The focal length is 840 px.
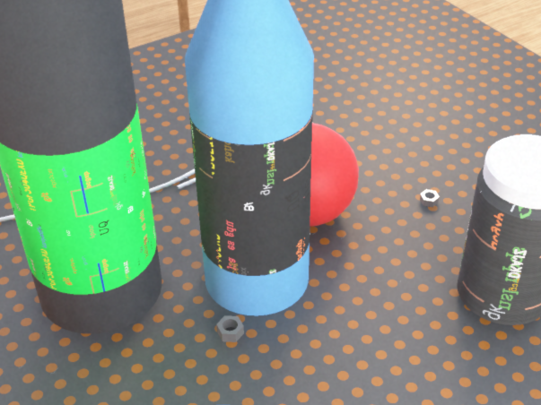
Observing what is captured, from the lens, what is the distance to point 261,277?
0.563m

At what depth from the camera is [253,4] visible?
45.1cm

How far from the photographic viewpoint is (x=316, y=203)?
0.612 m

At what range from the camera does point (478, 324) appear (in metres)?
0.579

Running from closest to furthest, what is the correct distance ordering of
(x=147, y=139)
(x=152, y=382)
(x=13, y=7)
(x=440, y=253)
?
(x=13, y=7), (x=152, y=382), (x=440, y=253), (x=147, y=139)

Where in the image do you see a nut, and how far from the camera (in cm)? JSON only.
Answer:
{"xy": [431, 195], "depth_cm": 67.8}

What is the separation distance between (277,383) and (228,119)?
179 mm

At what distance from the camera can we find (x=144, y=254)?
562 millimetres

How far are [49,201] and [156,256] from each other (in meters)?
0.110

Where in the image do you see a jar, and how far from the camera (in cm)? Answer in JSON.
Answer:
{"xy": [519, 228], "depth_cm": 51.4}

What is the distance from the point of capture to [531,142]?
532 mm

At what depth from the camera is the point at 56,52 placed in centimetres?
43.5

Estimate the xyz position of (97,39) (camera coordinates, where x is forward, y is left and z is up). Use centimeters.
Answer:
(44.5, 9.2, 8.6)

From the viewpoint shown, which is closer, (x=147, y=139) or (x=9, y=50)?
(x=9, y=50)

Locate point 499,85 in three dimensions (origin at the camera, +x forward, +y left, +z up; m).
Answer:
(0.803, -0.219, 0.112)

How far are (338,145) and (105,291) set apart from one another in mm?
200

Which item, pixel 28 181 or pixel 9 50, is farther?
pixel 28 181

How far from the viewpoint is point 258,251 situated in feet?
1.793

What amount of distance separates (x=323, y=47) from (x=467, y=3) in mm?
1747
